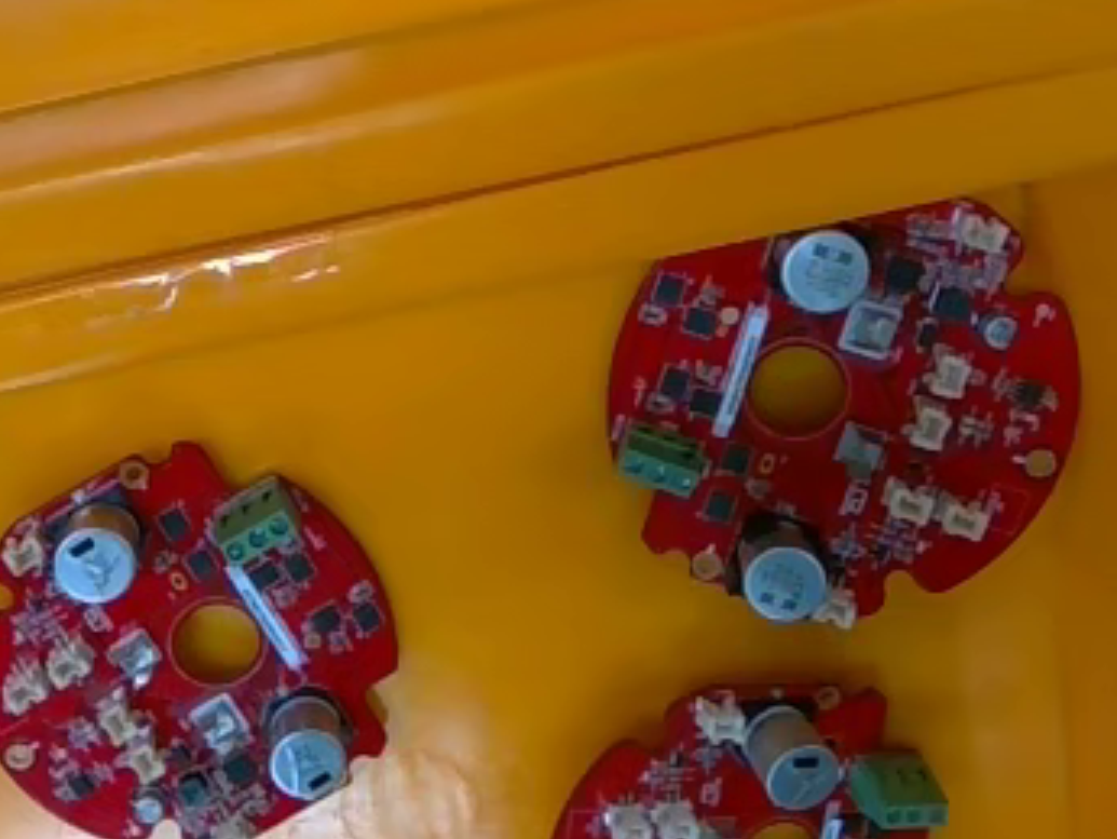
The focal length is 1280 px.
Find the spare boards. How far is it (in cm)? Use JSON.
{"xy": [794, 400], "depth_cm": 26.1}
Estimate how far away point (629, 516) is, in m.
0.274
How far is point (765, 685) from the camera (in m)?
0.280
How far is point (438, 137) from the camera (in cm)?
18.8
